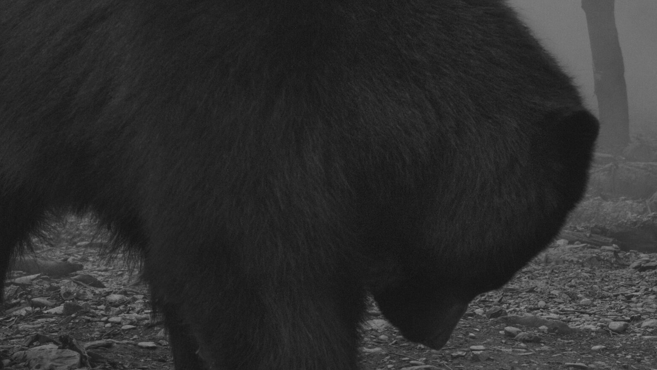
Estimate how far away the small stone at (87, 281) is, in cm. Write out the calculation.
Edge pixels: (72, 276), (105, 286)
Actual size ~ 14.5 cm
Size in pixels = sqrt((105 - 72)**2 + (286 - 276)**2) = 34 px
Focal length ~ 1160 px
Depth = focal length * actual size / size in pixels = 1160 * 14.5 / 34 = 494.7 cm
